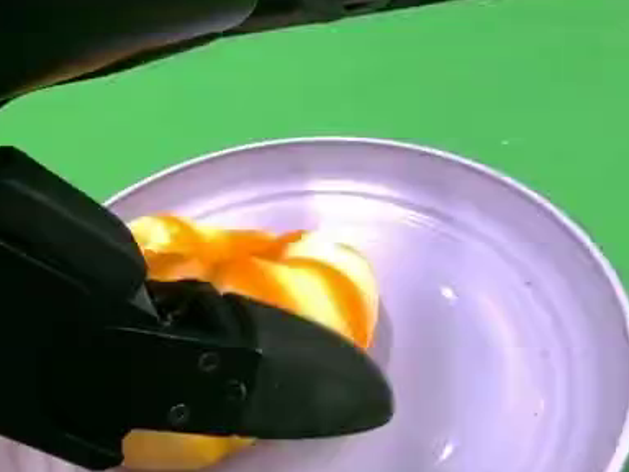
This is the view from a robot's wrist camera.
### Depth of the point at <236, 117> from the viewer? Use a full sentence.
The point at <236, 117> lies at roughly 0.362 m from the camera.

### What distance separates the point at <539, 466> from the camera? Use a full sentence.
Judging by eye, the point at <539, 466> is 0.180 m from the camera.

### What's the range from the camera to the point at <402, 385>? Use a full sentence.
In camera coordinates, the point at <402, 385> has a depth of 0.208 m.

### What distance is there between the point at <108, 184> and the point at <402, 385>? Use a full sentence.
The estimated distance from the point at <402, 385> to the point at <108, 184> is 0.185 m.

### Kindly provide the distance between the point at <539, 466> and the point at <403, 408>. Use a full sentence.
A string stretched from the point at <539, 466> to the point at <403, 408> would measure 0.040 m.

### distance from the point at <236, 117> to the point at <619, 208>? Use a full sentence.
Between the point at <236, 117> and the point at <619, 208>, the distance is 0.200 m.

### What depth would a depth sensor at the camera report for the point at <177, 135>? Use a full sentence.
From the viewpoint of this photo, the point at <177, 135> is 0.351 m away.

